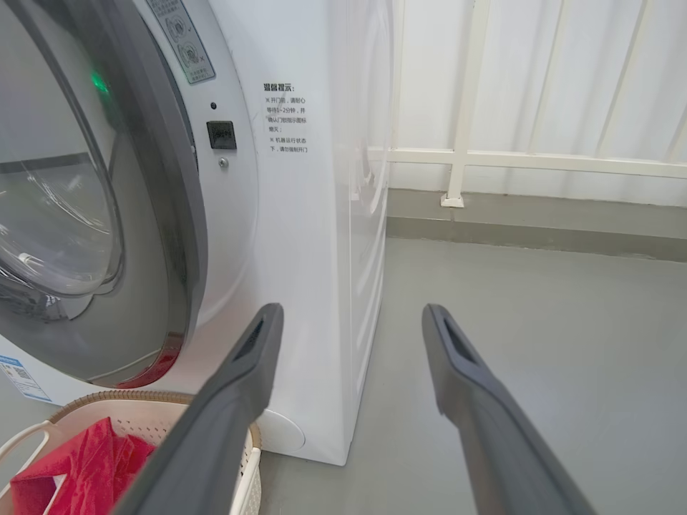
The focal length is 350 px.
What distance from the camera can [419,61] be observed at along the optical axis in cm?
113.5

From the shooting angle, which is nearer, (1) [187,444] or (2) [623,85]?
(1) [187,444]

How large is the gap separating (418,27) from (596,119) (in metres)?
0.619

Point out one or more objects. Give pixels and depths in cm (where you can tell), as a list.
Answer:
- small blue sticker (20,375): 56.2 cm
- door (158,215)

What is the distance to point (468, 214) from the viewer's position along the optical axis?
1.166 metres

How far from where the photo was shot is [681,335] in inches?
29.57

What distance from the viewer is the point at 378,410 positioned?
1.977 ft

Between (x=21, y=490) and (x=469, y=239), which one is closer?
(x=21, y=490)

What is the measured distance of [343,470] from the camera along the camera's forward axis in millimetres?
508

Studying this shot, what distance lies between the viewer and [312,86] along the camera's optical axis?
251 mm

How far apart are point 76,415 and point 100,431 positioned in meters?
0.096

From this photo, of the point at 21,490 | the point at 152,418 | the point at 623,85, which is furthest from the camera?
the point at 623,85

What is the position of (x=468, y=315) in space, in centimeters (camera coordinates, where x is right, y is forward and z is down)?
(29.8, 83.4, 13.9)

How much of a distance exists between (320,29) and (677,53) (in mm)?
1296

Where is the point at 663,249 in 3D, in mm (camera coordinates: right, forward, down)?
(938, 1014, -23)

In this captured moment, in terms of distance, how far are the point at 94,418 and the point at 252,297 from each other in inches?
13.13

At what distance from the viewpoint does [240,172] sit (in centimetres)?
31.1

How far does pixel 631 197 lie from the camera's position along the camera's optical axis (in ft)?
4.057
